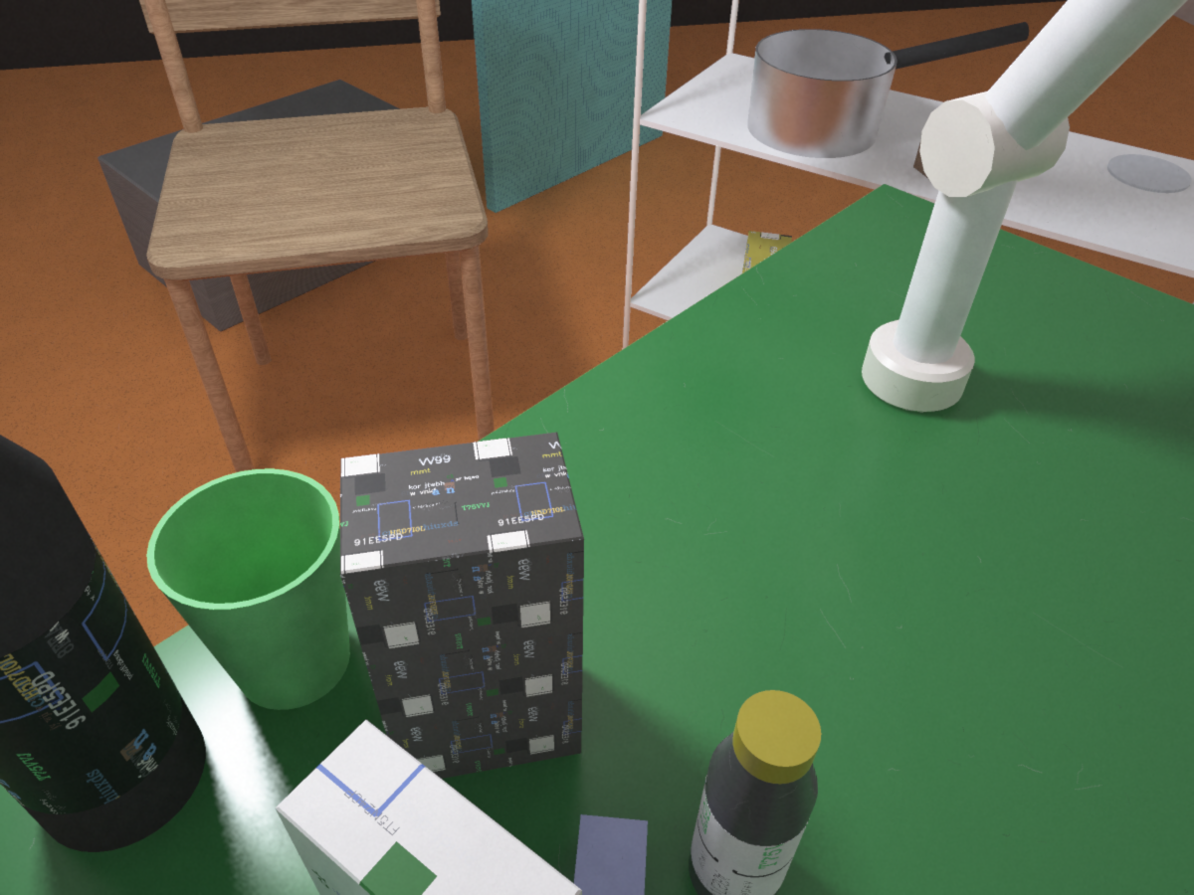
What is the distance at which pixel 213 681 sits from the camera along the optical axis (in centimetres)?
47.5

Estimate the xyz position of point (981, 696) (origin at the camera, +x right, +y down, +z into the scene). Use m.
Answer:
(0.205, 0.133, 0.477)

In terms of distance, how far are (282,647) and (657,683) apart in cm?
19.2

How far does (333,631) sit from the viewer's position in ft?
1.457

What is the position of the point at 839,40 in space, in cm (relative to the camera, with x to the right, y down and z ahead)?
(31.2, -52.4, 115.0)

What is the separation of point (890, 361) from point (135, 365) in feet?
5.010

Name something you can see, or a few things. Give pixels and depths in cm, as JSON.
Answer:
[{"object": "cup", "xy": [254, 559], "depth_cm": 47.0}, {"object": "box", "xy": [469, 599], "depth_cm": 34.5}]

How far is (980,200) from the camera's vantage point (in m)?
0.541

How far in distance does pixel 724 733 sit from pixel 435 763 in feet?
0.481

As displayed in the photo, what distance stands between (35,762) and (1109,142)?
1.287 m

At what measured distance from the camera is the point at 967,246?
1.847 ft

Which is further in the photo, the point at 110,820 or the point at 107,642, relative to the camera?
the point at 110,820

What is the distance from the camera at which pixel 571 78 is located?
2099 mm

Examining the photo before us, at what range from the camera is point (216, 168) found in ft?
4.288

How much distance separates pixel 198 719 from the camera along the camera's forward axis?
0.459 metres

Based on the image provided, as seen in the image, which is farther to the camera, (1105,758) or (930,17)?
(930,17)

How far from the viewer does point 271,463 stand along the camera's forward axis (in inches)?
59.71

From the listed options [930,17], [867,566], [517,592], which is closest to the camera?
[517,592]
